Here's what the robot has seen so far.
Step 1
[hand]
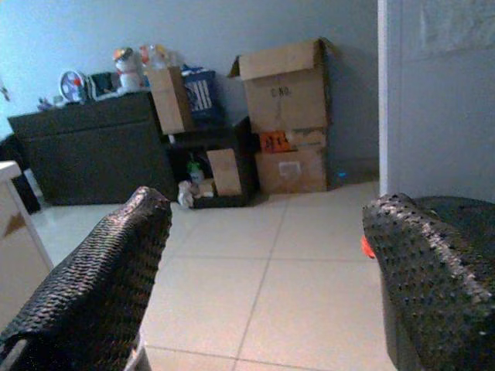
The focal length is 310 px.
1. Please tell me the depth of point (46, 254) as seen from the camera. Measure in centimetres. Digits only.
89.5
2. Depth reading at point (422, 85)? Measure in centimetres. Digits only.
90.6
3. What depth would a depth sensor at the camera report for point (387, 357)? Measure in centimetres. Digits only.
91.2
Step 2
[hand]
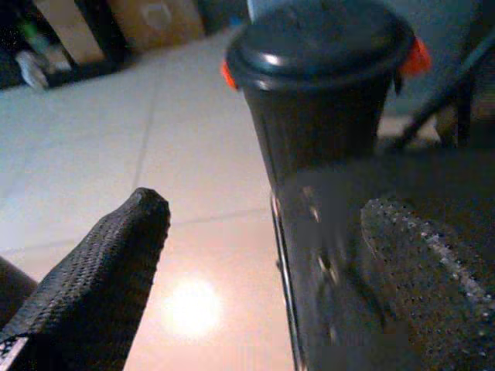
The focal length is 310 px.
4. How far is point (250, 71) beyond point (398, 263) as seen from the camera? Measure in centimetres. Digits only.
48.9
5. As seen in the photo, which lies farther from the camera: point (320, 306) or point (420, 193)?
point (420, 193)
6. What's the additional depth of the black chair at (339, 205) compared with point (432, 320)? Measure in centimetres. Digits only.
34.4
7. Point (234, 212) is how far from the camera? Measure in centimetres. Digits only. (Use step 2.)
89.3
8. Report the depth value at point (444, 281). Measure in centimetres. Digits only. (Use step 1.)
6.5
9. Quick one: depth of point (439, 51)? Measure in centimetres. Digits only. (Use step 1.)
86.5
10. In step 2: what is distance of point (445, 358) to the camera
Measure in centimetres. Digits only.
6.5
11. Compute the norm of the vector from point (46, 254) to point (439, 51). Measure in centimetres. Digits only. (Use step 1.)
124.7
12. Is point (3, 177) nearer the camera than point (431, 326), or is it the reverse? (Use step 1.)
point (431, 326)
